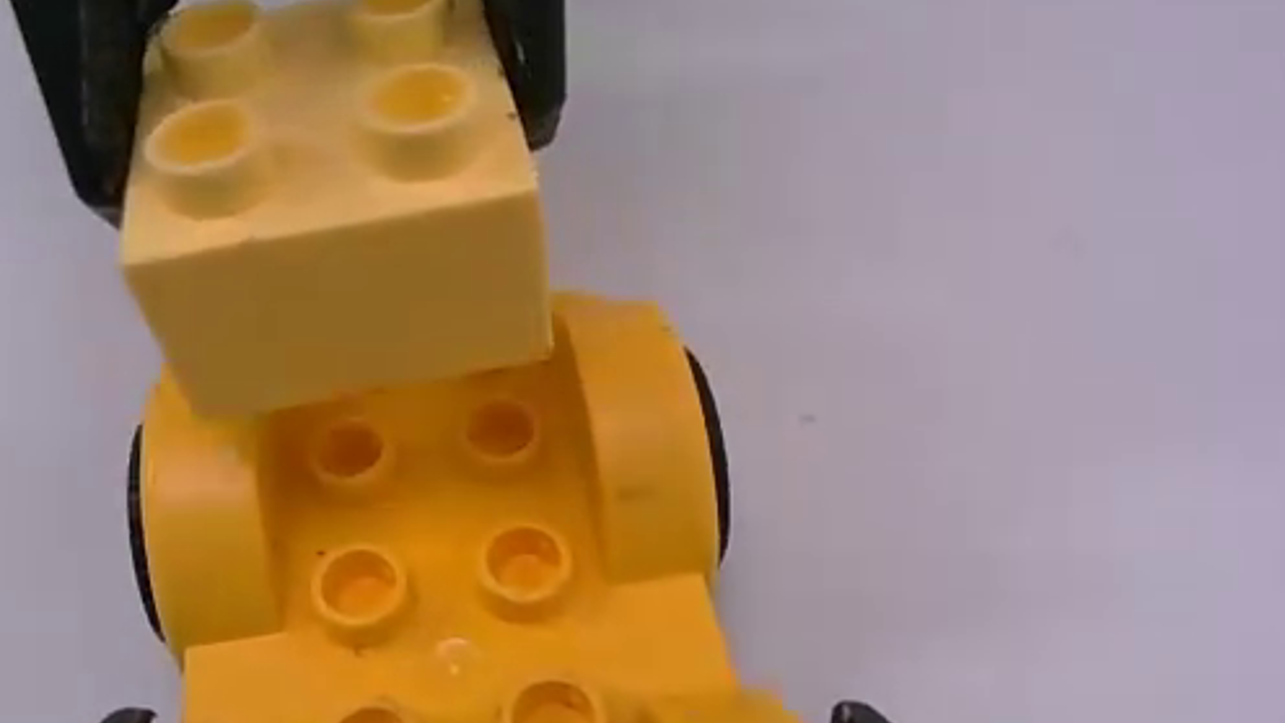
Q: Suppose the gripper picks items starting from the bottom of the frame and working up. Which of the square yellow plastic block at (x=353, y=291) or the wheeled yellow plastic chassis at (x=449, y=628) does it pick second?
A: The square yellow plastic block.
Q: If objects in the photo were listed from top to bottom, which of the square yellow plastic block at (x=353, y=291) or the wheeled yellow plastic chassis at (x=449, y=628) would come earlier?
A: The square yellow plastic block.
Q: To centre the square yellow plastic block at (x=353, y=291), which direction would be productive to pan, right or left?
A: Left.
